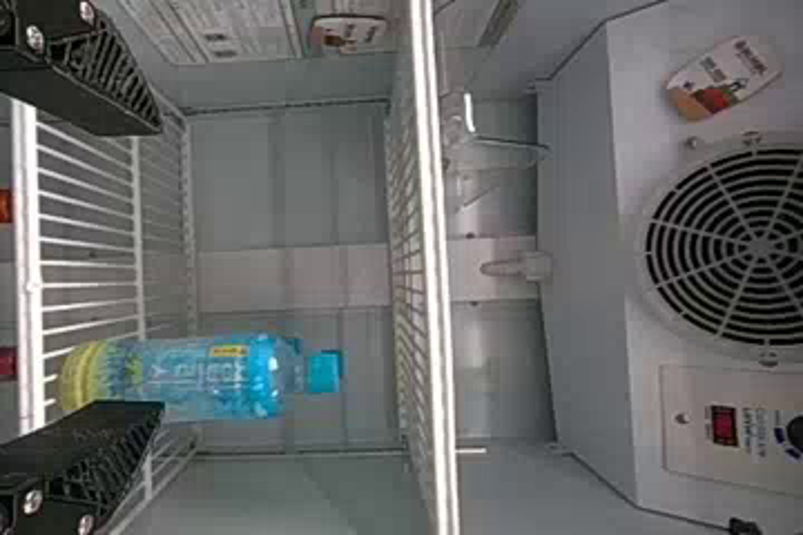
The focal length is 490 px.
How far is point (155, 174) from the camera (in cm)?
60.4
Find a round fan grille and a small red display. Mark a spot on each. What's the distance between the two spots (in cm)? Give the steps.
Round fan grille: at (721, 246), depth ≈ 39.3 cm
Small red display: at (721, 413), depth ≈ 40.6 cm
Gap across the image ≈ 14.2 cm
Depth gap = 40.6 − 39.3 = 1.3 cm
Distance = √(gap across the image² + depth gap²) = √(14.2² + 1.3²) = 14.3 cm
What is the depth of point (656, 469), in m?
0.437
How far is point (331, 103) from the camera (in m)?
0.648
